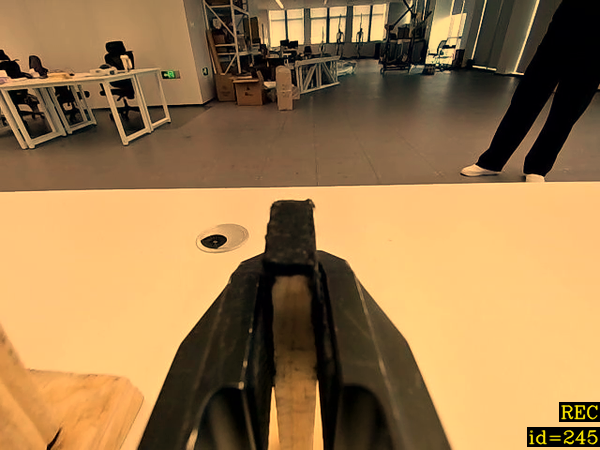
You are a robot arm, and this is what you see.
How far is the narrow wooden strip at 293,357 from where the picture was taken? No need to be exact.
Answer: I'd say 77 millimeters.
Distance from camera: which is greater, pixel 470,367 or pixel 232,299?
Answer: My answer is pixel 470,367.
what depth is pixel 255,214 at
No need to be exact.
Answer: Estimated at 315 millimeters.
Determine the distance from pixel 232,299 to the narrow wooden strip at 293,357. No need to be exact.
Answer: Roughly 25 millimeters.
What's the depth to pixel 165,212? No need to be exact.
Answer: Around 327 millimeters.
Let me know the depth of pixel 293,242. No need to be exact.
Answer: Pixel 293,242 sits about 75 millimeters away.
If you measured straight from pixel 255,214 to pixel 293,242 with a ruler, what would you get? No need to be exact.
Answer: I'd say 246 millimeters.
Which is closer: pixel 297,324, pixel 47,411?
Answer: That's pixel 297,324.
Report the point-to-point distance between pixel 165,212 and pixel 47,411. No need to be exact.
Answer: I'd say 233 millimeters.
